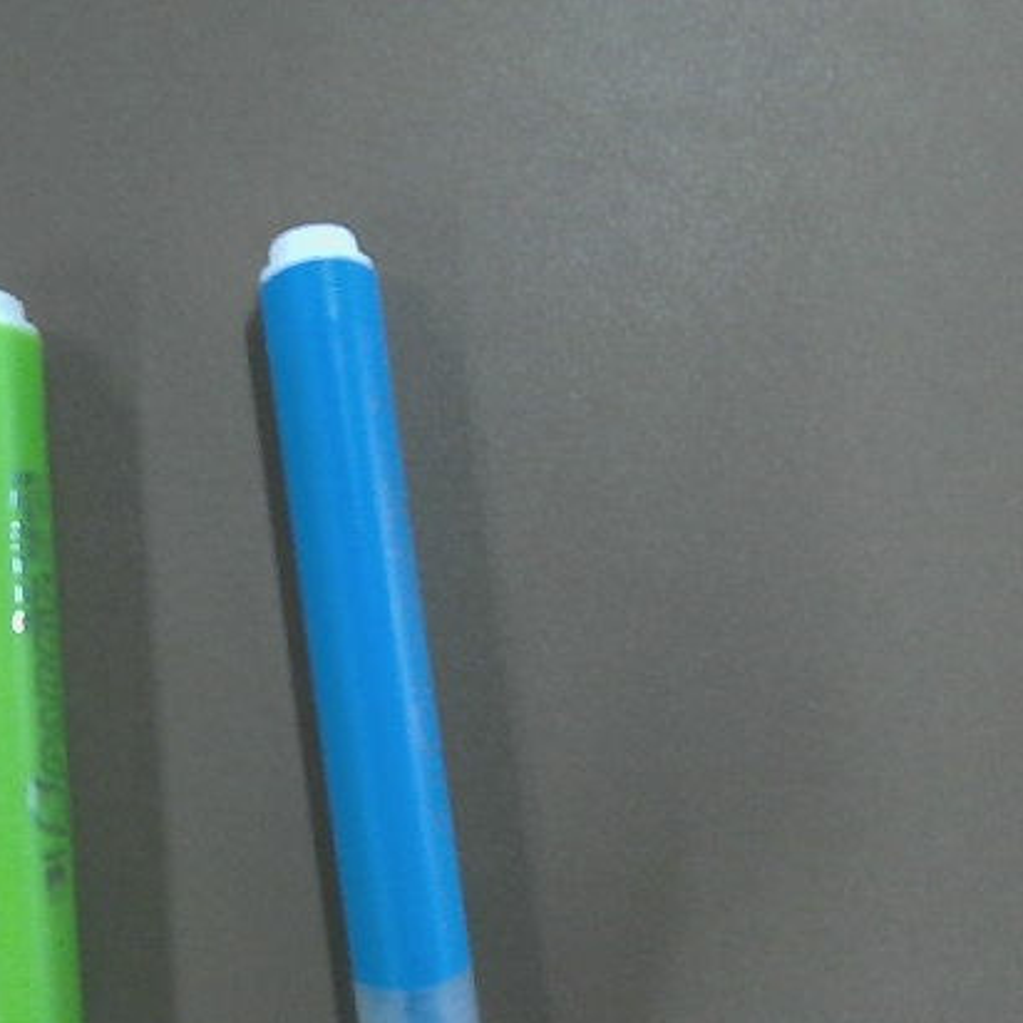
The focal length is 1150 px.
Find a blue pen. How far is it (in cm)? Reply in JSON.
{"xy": [316, 284], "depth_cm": 14.6}
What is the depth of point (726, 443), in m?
0.160
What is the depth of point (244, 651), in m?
0.158
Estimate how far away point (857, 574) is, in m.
0.159
